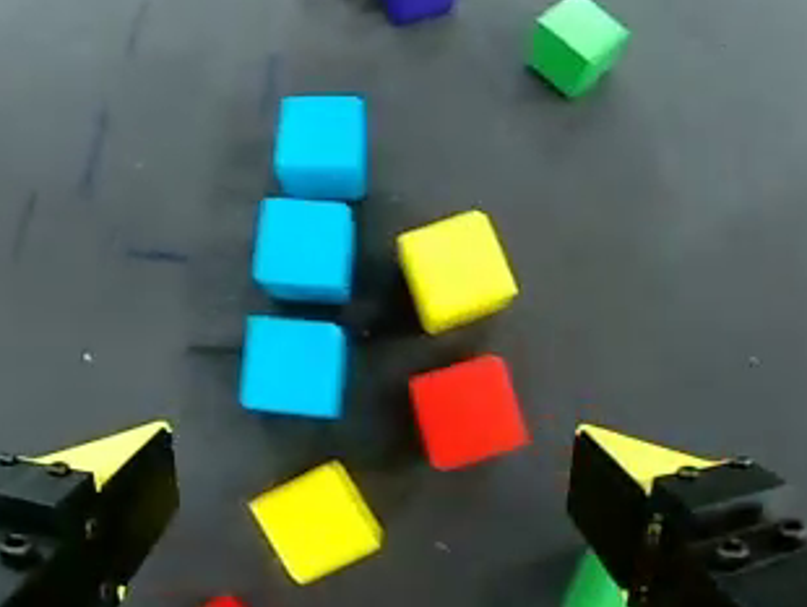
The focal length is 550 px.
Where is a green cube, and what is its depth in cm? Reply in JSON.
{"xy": [581, 37], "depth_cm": 21.0}
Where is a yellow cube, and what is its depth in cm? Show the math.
Pixel: (459, 274)
Opposite edges: (440, 220), (473, 319)
Apparent size = sqrt((473 - 440)^2 + (319 - 220)^2) = 104 px
Real size: about 3.5 cm
Depth = focal length * real size / apparent size = 550 * 3.5 / 104 = 18.5 cm
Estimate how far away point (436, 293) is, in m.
0.179
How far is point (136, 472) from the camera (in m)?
0.086
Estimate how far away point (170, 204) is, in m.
0.228
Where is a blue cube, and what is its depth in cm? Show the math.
Pixel: (290, 358)
Opposite edges: (242, 363), (346, 371)
Apparent size = sqrt((346 - 242)^2 + (371 - 363)^2) = 104 px
Real size: about 3.4 cm
Depth = focal length * real size / apparent size = 550 * 3.4 / 104 = 18.0 cm
